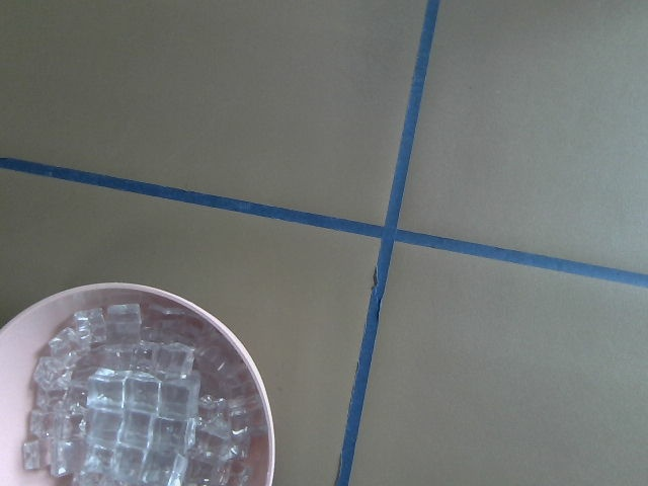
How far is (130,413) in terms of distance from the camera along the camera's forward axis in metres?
0.322

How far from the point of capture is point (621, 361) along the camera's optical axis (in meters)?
0.373

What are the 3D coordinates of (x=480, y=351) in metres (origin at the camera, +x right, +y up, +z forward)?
(0.125, -0.089, 0.377)

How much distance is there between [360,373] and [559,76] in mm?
295

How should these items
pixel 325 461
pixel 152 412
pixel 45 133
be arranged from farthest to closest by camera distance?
pixel 45 133 → pixel 325 461 → pixel 152 412

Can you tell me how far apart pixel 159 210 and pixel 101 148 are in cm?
7.4

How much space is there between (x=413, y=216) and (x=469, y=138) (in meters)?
0.080

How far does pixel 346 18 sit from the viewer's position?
39.8 centimetres

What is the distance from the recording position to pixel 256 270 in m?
0.386

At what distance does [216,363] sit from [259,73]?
0.787 ft

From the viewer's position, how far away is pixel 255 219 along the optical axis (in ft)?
1.278

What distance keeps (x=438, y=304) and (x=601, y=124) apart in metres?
0.201

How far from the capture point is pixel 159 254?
0.390 metres

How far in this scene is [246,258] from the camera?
387 mm

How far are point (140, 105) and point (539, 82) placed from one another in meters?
0.336

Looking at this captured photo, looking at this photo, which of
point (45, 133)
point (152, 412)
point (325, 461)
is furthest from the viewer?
point (45, 133)

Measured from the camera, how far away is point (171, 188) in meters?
0.393

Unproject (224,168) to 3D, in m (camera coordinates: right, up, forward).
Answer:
(-0.085, 0.061, 0.393)

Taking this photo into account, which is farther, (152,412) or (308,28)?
(308,28)

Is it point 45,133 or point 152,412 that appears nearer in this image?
point 152,412

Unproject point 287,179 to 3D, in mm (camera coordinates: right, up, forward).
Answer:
(-32, 52, 391)

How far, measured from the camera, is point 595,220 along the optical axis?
381 mm
